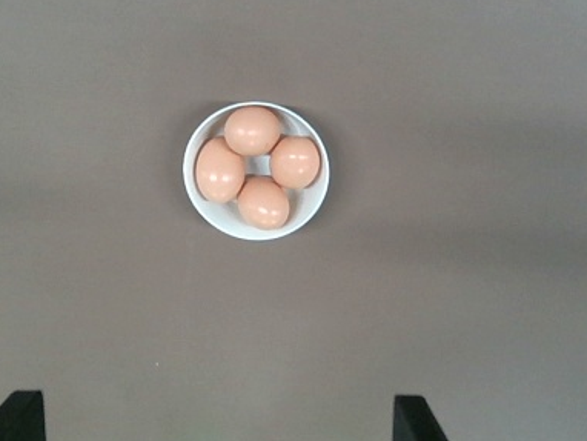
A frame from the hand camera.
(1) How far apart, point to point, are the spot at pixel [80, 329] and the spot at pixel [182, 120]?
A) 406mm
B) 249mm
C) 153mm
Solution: B
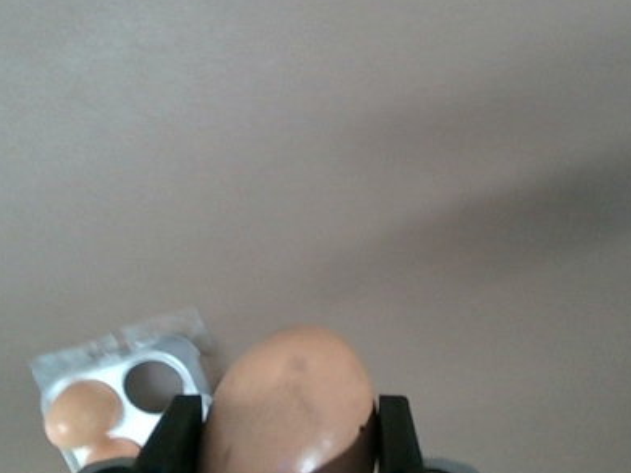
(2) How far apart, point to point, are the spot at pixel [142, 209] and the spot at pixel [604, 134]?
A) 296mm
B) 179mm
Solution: A
